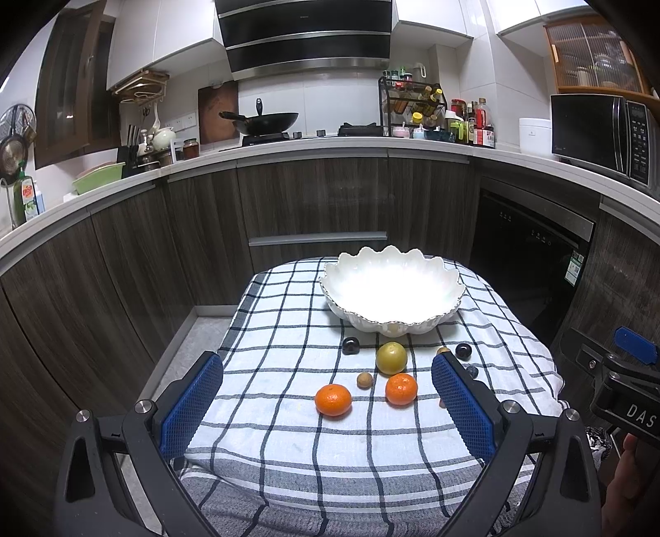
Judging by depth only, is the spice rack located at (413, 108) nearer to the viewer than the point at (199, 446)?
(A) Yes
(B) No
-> B
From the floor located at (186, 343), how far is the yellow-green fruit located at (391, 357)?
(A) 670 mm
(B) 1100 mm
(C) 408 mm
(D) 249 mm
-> B
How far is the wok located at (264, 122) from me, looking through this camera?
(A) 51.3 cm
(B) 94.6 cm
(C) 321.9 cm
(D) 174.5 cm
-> B
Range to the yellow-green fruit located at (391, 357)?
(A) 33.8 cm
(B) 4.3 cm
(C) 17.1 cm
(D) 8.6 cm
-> A
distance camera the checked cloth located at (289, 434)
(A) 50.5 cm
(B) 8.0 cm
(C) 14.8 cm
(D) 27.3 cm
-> D
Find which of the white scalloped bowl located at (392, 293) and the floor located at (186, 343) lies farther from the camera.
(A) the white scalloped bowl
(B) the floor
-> B
